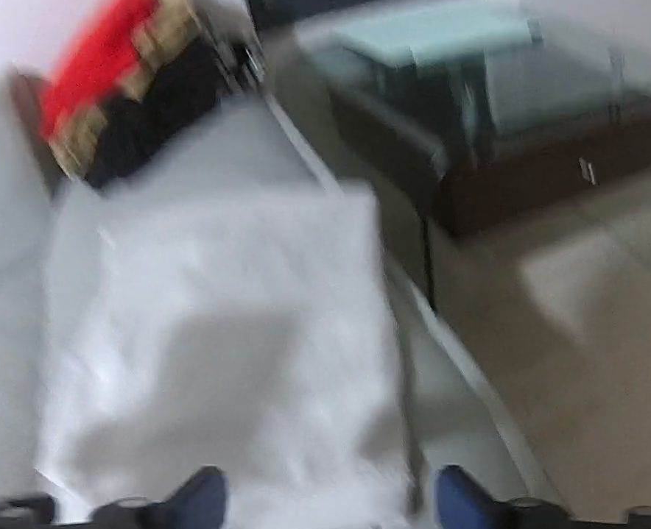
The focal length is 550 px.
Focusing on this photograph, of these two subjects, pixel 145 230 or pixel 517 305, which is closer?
pixel 145 230

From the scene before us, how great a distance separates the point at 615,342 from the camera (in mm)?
720

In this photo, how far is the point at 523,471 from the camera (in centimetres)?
25.2

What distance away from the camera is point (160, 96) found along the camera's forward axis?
53.3 centimetres

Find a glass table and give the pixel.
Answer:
[580,119]

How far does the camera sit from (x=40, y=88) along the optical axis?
0.698m

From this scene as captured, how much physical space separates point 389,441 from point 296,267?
0.123 meters

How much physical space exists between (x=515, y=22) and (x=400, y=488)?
76.6 cm

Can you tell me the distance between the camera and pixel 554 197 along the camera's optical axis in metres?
0.618

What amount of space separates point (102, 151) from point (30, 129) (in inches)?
10.21

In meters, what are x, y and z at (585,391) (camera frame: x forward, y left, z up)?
(0.671, -0.351, -0.161)

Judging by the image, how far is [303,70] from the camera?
0.813 meters

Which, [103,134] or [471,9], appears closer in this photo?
[103,134]

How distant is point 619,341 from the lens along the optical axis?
0.721 m

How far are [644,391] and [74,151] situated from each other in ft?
2.500

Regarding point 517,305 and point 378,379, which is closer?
point 378,379

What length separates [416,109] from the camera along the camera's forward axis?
613 mm

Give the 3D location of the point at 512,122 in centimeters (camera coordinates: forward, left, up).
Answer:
(55.3, -19.6, 15.6)
